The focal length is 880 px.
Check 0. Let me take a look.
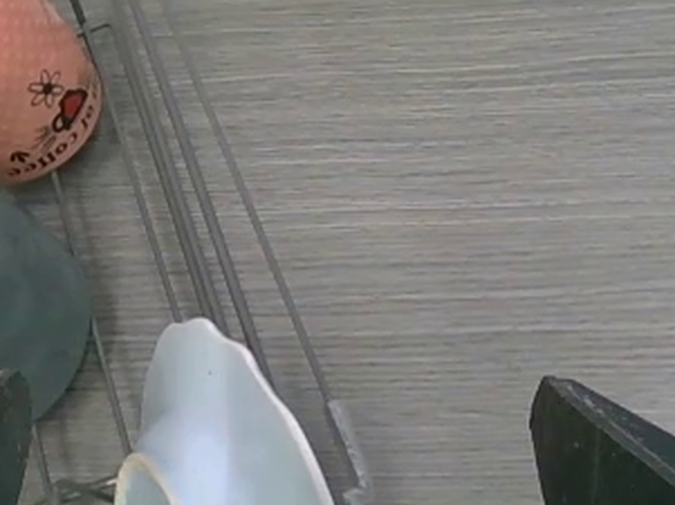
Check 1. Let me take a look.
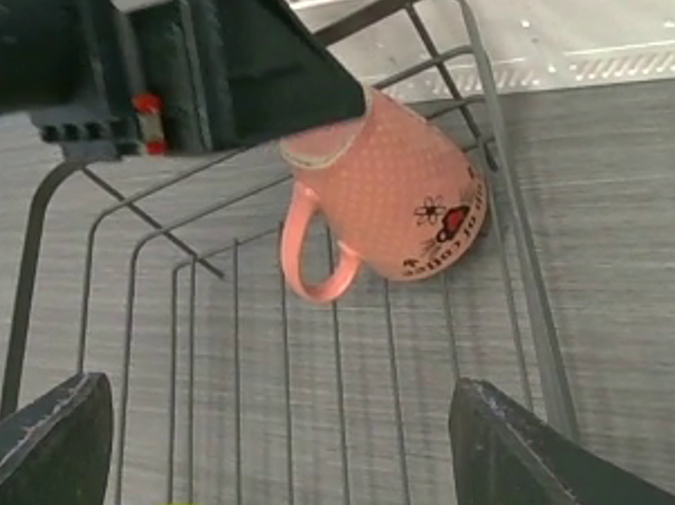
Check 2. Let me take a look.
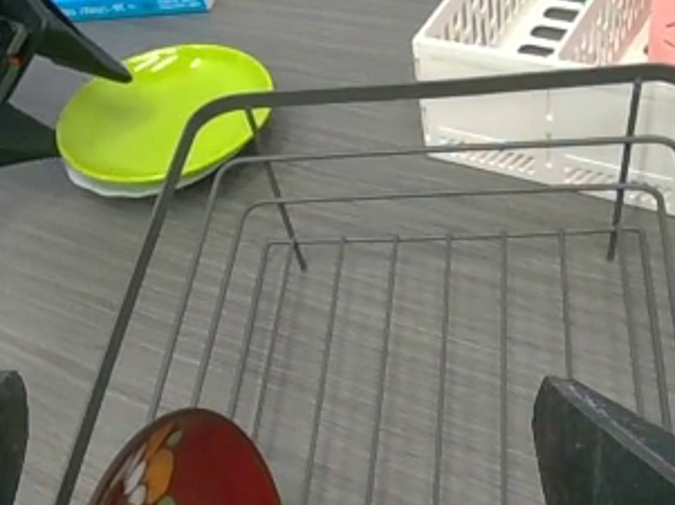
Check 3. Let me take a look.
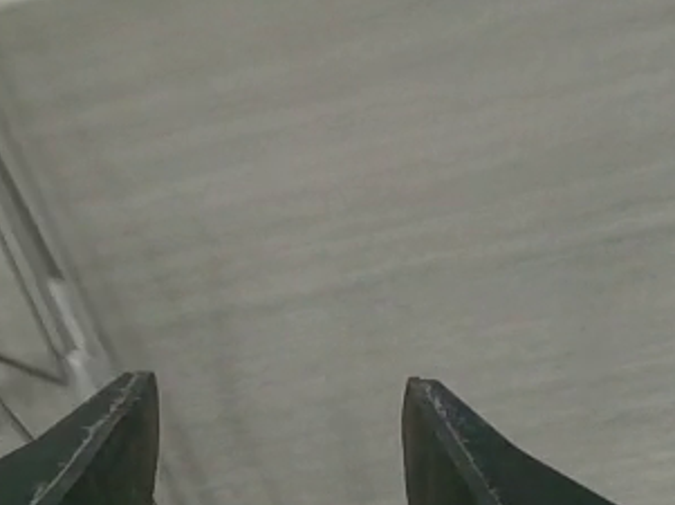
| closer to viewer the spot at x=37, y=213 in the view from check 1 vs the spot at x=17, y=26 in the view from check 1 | The spot at x=17, y=26 in the view from check 1 |
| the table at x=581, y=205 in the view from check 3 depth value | 33 cm |
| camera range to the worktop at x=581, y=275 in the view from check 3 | 32 cm |
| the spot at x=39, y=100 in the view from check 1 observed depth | 28 cm |
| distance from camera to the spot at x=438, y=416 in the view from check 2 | 44 cm |
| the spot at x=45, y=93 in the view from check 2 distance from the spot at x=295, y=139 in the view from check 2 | 23 cm |
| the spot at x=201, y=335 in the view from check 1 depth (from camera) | 51 cm |
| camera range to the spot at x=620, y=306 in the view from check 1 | 38 cm |
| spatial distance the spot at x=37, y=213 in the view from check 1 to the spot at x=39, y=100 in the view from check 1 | 19 cm |
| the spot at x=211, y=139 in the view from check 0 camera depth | 37 cm |
